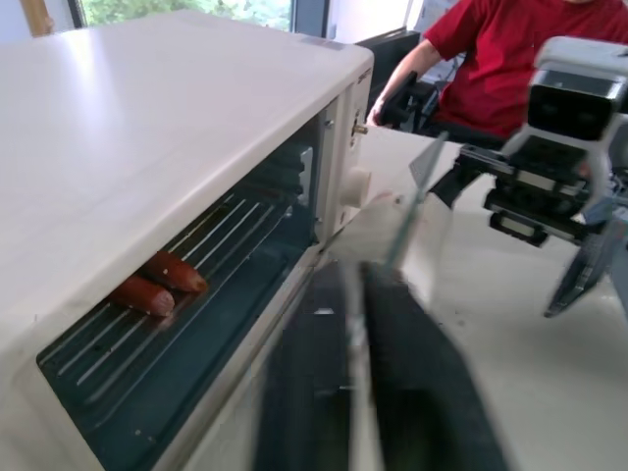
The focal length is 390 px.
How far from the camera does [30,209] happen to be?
0.13m

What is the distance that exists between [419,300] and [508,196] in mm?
208

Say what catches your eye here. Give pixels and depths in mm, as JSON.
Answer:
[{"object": "red shirt", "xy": [510, 50], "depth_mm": 1036}, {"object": "sausage tray", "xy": [221, 250], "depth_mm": 287}]

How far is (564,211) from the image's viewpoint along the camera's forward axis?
0.24 meters

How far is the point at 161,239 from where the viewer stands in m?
0.13

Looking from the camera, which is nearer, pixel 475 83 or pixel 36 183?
pixel 36 183

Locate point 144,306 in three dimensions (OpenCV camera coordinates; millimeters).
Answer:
(-103, 43, 236)

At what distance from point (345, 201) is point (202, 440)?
22.0 cm

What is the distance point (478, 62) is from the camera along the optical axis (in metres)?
1.10

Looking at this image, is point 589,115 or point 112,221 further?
point 589,115

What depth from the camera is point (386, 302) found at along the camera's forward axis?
0.07 m

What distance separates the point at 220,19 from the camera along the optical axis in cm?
33.7

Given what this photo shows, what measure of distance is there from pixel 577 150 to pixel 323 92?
14.8 cm

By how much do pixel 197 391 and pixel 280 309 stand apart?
0.288ft

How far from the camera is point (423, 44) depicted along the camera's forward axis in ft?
3.78

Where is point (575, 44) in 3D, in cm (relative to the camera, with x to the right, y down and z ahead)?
(13.6, -10.0, 19.9)

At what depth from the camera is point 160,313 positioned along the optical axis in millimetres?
236

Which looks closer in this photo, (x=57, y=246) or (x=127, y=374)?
(x=57, y=246)
